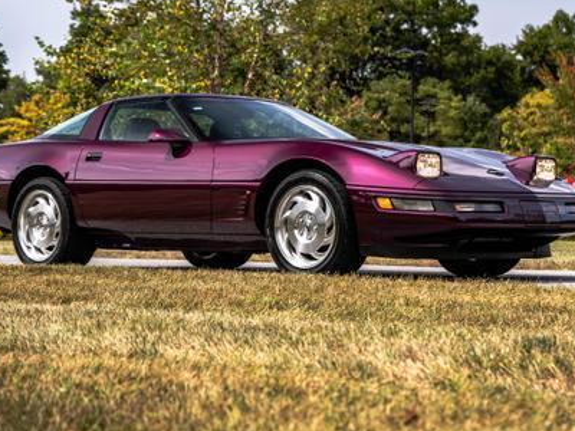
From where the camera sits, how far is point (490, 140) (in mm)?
72633

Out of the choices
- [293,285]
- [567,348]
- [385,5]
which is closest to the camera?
[567,348]

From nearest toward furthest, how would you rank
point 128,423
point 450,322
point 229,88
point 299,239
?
1. point 128,423
2. point 450,322
3. point 299,239
4. point 229,88

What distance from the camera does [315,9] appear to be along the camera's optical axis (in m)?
23.9

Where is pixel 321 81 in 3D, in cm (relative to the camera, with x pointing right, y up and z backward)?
(62, 248, -2458)

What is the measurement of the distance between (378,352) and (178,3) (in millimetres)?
18739

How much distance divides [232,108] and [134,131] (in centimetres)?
85

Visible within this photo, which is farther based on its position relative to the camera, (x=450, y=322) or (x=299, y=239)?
(x=299, y=239)

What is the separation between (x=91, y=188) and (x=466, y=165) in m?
3.14

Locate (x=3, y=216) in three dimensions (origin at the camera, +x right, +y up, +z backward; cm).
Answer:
(-245, -1, -1154)

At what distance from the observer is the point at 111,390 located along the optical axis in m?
3.94

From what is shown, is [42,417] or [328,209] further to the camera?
[328,209]

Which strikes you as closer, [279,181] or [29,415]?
[29,415]

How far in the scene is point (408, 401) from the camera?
369 cm

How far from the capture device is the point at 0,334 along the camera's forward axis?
5.43 m

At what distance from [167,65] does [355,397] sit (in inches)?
785

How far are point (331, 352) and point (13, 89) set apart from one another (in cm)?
7638

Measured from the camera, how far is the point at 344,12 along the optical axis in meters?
24.0

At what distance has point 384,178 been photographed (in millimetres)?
9209

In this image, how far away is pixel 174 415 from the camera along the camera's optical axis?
352cm

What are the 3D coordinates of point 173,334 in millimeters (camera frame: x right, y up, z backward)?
(-459, -476, -5375)

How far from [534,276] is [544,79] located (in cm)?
4029

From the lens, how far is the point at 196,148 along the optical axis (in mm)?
10227
